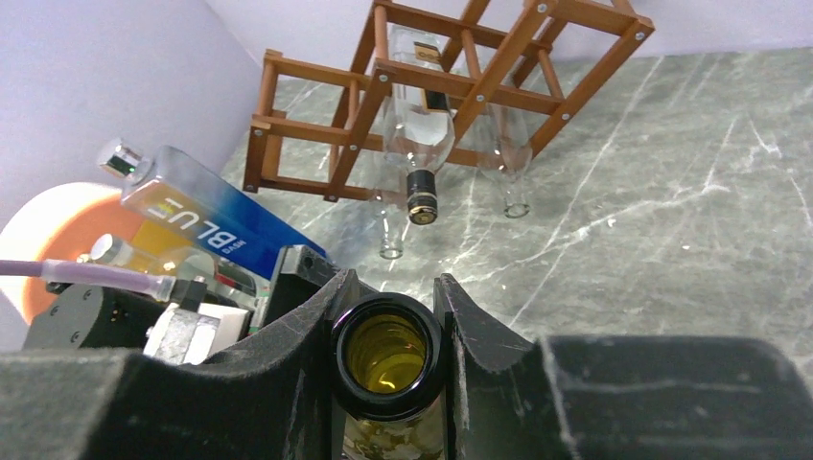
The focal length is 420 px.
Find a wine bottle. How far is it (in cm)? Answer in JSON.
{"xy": [387, 344], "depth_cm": 12.0}
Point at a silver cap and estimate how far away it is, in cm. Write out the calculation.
Position in the image: (120, 155)
Endpoints: (103, 147), (135, 168)
Apparent span = √((135 - 103)² + (168 - 147)²) = 38 px
Actual span ≈ 3.6 cm
Distance = focal length × actual span / apparent span = 420 × 3.6 / 38 = 39.8 cm
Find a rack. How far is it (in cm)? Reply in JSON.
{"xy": [523, 45], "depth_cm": 38.2}
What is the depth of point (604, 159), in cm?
50.9
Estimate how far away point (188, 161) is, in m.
0.43
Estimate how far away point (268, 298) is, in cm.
25.1
